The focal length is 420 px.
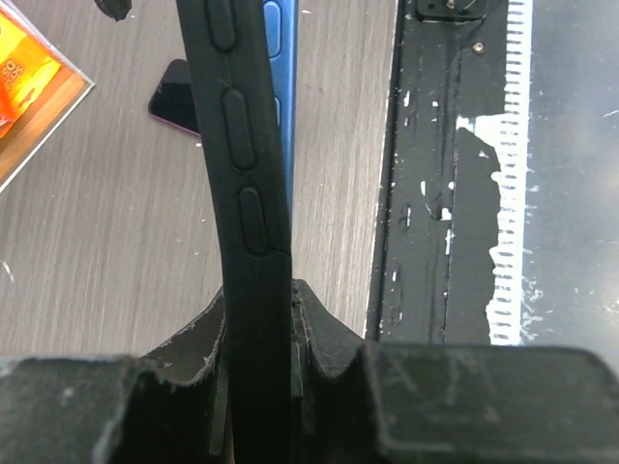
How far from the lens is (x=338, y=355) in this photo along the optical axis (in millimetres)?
80

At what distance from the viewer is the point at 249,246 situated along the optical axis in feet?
0.21

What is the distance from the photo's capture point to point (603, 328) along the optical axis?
1.314ft

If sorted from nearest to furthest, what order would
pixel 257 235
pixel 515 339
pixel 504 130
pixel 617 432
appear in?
pixel 617 432, pixel 257 235, pixel 515 339, pixel 504 130

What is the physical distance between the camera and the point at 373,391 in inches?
1.47

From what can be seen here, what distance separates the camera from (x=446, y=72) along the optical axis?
44.0cm

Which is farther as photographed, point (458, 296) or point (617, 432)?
point (458, 296)

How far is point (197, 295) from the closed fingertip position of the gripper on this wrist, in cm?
28.2

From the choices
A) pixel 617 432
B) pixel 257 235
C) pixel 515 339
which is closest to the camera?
pixel 617 432

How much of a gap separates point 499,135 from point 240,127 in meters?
0.43

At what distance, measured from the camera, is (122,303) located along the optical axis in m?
0.41

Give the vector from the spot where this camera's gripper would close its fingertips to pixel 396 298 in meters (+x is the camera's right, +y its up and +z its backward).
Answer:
(0.097, -0.045, -0.260)

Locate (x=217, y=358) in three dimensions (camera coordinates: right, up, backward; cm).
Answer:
(-1.8, -2.4, -7.9)

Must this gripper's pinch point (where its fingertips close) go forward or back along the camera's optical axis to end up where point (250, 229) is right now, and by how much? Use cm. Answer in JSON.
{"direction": "back", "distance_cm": 8.6}

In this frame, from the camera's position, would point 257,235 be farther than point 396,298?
No

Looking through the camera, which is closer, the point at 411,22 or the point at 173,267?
the point at 173,267

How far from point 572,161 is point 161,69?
1.416 feet

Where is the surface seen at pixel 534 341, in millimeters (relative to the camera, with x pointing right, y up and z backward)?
(206, -101, -399)

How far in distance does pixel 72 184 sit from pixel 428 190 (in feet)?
1.22

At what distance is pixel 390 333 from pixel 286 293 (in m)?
0.35

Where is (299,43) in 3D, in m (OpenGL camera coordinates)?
(-0.012, 0.203, -0.449)

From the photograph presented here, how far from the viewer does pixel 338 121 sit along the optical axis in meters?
0.43

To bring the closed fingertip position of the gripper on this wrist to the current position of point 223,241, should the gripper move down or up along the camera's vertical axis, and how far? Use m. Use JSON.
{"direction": "up", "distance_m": 0.017}

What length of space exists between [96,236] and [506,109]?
0.44 meters

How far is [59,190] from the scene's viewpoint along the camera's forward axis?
425 mm

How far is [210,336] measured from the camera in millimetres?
88

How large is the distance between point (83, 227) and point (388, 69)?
359 mm
